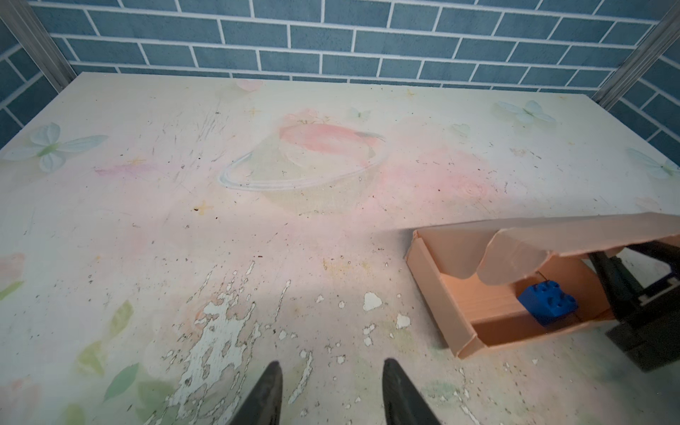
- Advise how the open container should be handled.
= Hold it gently by a side wall and avoid crushing the thin flap.
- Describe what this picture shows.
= A worn, floral-patterned tabletop holds an open tan box with a small blue object inside, with dark gripper parts in view and a blue brick-patterned backdrop behind.
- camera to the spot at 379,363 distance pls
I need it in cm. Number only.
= 22.0
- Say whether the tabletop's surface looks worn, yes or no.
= Yes, it looks worn.
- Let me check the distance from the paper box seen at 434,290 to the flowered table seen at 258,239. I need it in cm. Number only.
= 20.0
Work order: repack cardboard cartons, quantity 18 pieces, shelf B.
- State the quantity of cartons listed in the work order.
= 18 pieces
